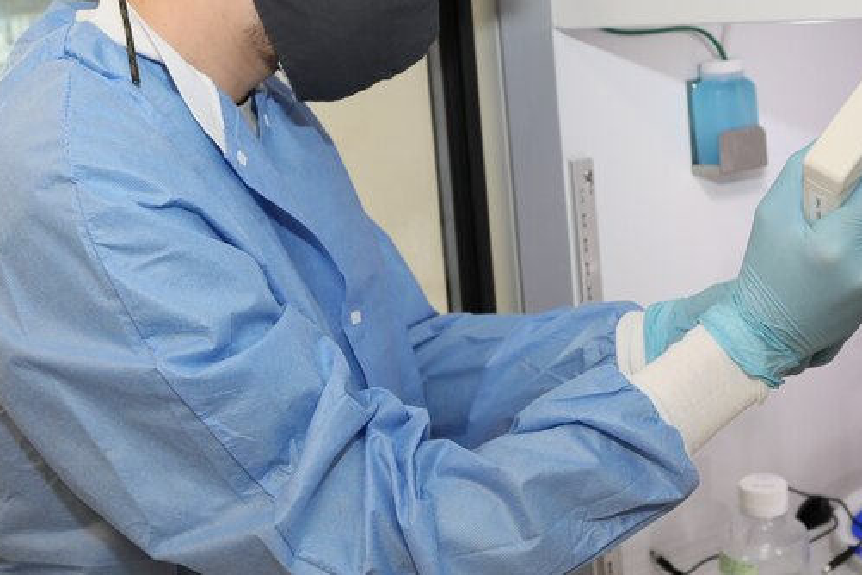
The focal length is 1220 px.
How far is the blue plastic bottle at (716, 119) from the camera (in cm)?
156.1
